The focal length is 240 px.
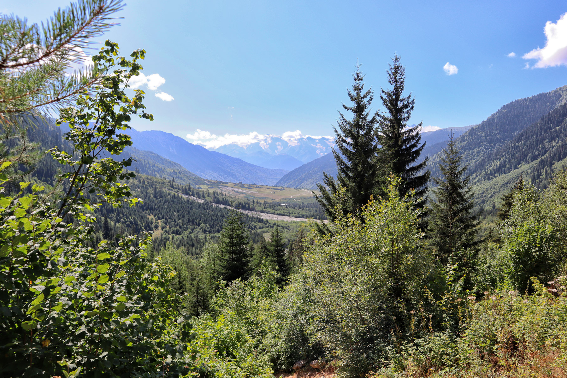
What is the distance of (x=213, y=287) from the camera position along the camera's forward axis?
34.9 m

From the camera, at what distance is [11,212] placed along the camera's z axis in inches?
89.6

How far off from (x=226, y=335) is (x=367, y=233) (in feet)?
22.7

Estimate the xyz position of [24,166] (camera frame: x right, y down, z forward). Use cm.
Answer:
(-651, -56, 609)

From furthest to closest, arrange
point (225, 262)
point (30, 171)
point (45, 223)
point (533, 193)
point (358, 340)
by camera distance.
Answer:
point (225, 262)
point (533, 193)
point (358, 340)
point (30, 171)
point (45, 223)

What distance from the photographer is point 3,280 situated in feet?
5.49

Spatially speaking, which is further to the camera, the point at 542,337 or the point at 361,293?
the point at 361,293

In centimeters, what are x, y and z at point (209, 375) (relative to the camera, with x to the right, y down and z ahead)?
(-142, 359, 457)

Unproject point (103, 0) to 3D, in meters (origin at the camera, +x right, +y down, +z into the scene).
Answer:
(-1.64, -1.72, 2.25)

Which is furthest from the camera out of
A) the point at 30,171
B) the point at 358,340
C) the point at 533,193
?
the point at 533,193

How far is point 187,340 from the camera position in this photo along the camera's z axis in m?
3.33

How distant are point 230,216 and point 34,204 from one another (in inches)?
1140

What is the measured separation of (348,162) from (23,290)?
1715cm

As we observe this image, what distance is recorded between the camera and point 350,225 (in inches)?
448

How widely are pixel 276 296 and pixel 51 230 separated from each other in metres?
17.5

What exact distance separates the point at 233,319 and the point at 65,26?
14.1m

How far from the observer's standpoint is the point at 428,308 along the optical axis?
874 centimetres

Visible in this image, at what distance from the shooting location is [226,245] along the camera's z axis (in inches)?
1205

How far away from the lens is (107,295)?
8.32 feet

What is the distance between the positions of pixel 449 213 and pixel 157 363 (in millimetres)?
23176

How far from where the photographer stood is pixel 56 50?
2314 mm

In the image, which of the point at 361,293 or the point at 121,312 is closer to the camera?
the point at 121,312

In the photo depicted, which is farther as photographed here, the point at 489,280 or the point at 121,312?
the point at 489,280
